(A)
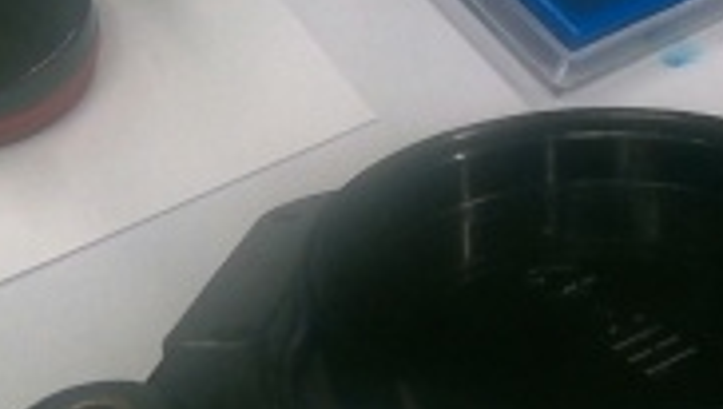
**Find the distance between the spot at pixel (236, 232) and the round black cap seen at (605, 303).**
I'd say 8.8 centimeters.

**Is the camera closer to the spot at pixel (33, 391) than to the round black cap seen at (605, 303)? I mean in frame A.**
no

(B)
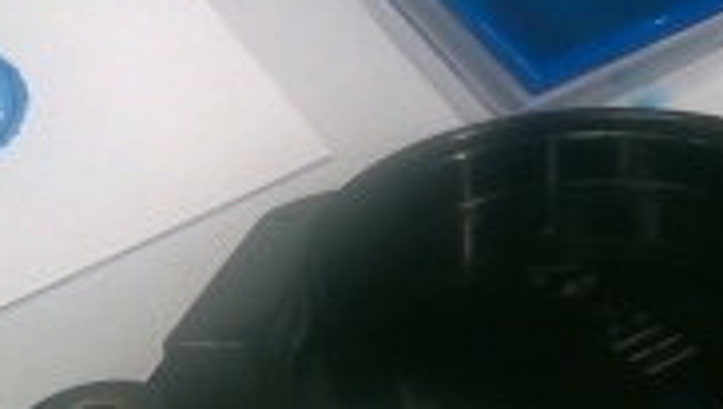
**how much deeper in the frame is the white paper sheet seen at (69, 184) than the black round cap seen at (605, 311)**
Just about 7.8 centimeters.

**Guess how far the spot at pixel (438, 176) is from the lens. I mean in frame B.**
About 11.7 centimeters from the camera.

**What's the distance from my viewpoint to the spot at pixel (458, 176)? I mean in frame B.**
Around 11.9 centimeters.

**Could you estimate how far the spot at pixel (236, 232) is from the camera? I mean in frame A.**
It's 17.2 centimeters away.

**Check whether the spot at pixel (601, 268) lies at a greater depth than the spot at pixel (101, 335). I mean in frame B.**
no

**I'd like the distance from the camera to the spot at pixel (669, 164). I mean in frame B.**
Estimated at 11.6 centimeters.

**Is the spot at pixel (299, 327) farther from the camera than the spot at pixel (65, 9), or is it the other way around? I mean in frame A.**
Farther: the spot at pixel (65, 9)

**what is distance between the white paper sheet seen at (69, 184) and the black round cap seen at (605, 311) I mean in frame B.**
It's about 11.7 centimeters.

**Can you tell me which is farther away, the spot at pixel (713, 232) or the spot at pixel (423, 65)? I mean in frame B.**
The spot at pixel (423, 65) is farther.

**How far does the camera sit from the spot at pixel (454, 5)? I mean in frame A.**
It's about 21.5 centimeters away.

